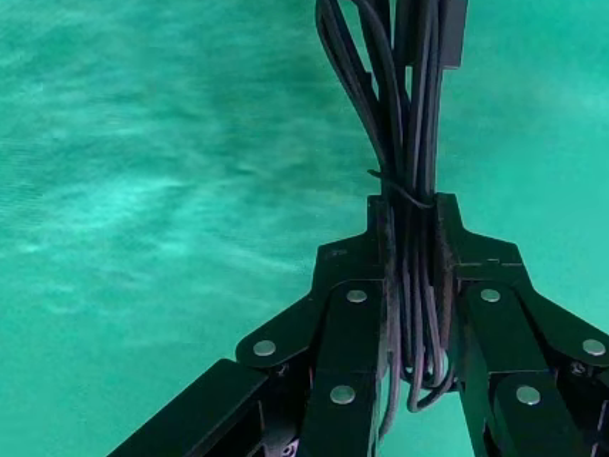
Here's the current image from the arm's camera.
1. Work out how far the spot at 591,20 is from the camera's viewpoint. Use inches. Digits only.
7.0
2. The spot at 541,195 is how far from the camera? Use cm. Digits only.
19.6
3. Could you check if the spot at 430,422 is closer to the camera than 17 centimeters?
No.
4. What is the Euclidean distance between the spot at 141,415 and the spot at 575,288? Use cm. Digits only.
15.1
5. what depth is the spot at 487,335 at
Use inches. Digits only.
3.9
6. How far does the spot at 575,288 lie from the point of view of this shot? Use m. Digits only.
0.212
